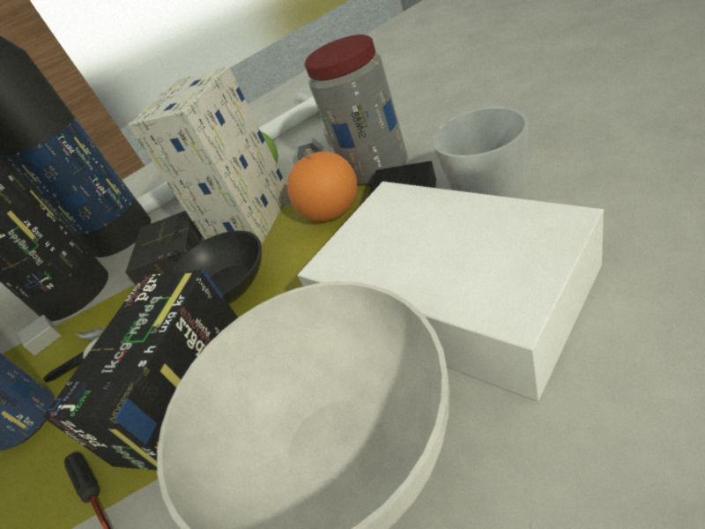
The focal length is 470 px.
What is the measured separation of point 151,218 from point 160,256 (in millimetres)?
166

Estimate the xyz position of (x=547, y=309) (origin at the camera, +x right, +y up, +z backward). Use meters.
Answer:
(0.113, -0.026, -0.274)

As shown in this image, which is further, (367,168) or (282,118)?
(282,118)

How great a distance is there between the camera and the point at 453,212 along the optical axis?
36.7 centimetres

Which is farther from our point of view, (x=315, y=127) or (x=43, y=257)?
(x=315, y=127)

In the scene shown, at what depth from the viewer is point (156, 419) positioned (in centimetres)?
32.1

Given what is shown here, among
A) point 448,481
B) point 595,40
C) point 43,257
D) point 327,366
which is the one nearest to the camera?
point 448,481

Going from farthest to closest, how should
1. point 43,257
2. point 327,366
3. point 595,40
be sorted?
1. point 595,40
2. point 43,257
3. point 327,366

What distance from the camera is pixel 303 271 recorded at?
37.2 centimetres

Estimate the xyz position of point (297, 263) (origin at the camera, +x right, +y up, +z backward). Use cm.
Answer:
(-5.5, 0.1, -47.4)

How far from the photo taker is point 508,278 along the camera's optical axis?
0.987 feet

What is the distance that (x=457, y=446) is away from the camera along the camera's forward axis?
28.9 centimetres

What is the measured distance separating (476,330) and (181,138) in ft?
1.053

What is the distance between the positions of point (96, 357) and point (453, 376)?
0.254m

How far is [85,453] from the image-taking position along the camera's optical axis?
37.9 cm

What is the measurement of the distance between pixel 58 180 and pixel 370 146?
35.8cm

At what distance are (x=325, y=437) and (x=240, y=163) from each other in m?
0.297

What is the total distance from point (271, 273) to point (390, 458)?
23.8 cm

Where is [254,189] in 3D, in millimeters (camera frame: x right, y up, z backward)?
(-106, 80, -510)

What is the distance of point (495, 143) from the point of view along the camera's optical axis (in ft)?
1.419

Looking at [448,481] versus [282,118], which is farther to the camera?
[282,118]

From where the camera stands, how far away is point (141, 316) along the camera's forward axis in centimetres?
36.1

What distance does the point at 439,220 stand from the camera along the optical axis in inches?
14.35
